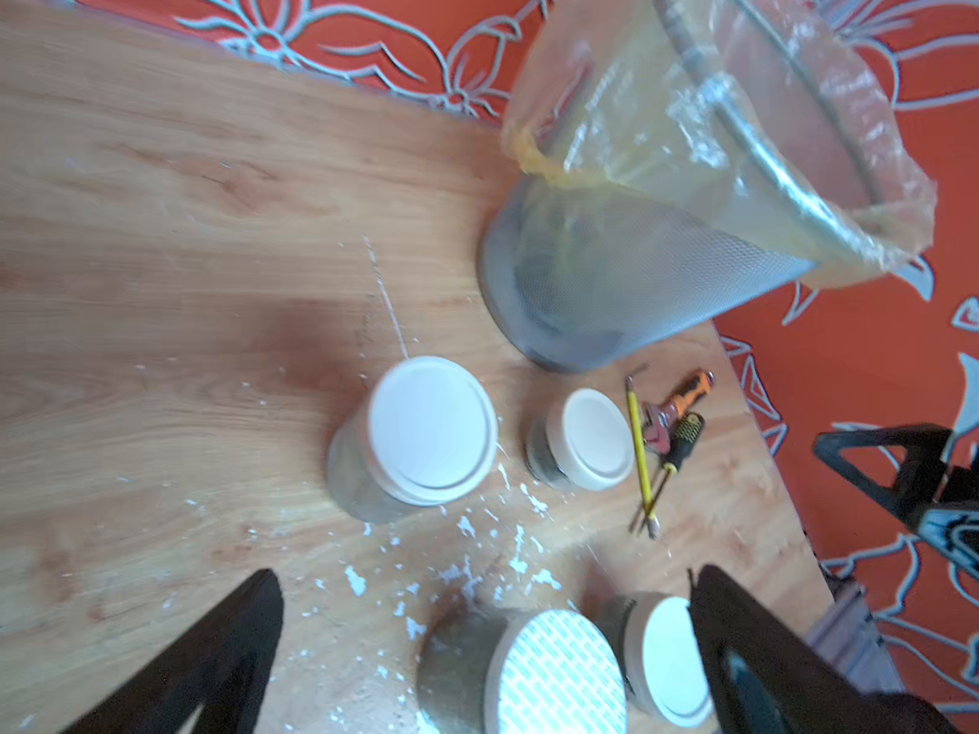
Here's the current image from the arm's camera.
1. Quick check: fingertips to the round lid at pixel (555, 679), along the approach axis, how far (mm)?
about 61 millimetres
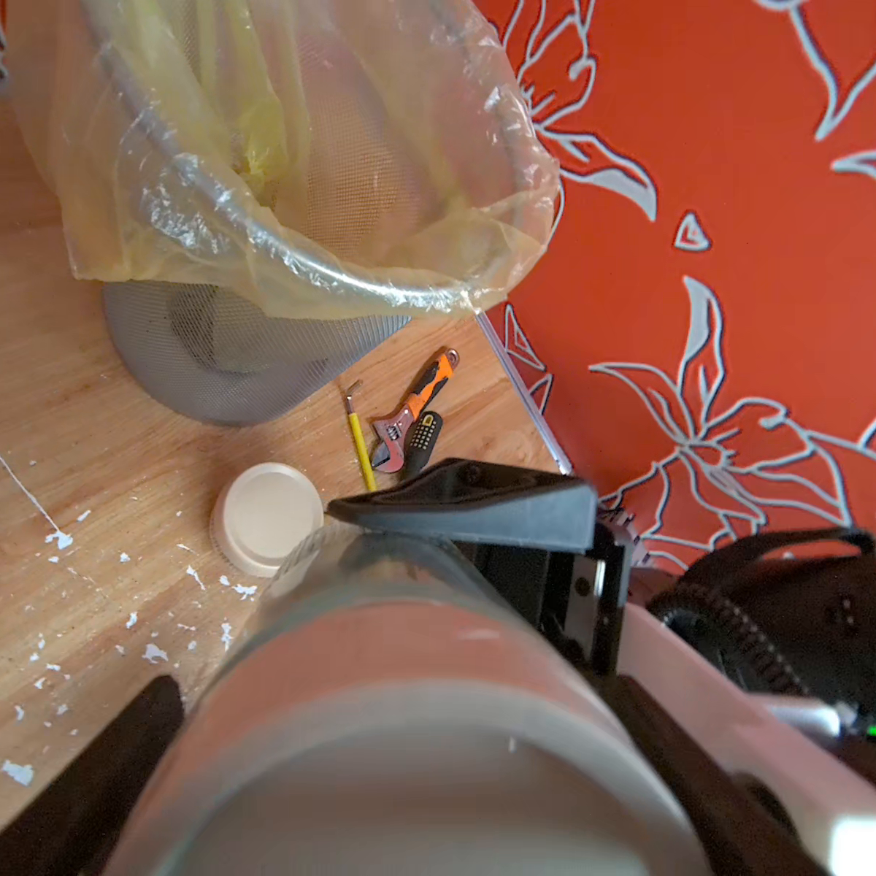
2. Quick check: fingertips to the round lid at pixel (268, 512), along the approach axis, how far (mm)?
about 248 millimetres
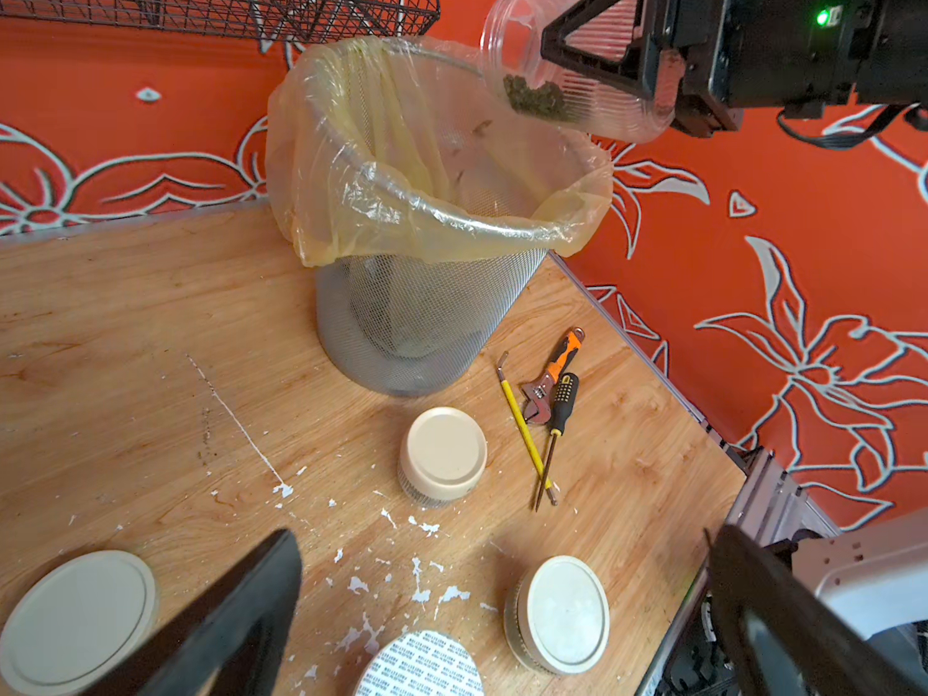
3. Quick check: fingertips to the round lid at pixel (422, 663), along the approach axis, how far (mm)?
about 81 millimetres
